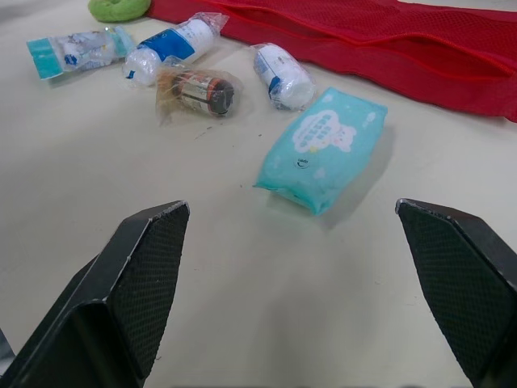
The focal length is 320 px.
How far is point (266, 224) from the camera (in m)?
0.172
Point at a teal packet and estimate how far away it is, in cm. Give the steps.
Position in the image: (324, 149)
Edge pixels: (285, 130), (364, 167)
Size in pixels = √((364 - 285)² + (167 - 130)²) = 87 px
True size ≈ 5.1 cm
Distance = focal length · true size / size in pixels = 320 · 5.1 / 87 = 18.8 cm
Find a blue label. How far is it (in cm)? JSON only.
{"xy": [167, 44], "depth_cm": 27.2}
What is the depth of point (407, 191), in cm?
18.0
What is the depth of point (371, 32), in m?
0.299
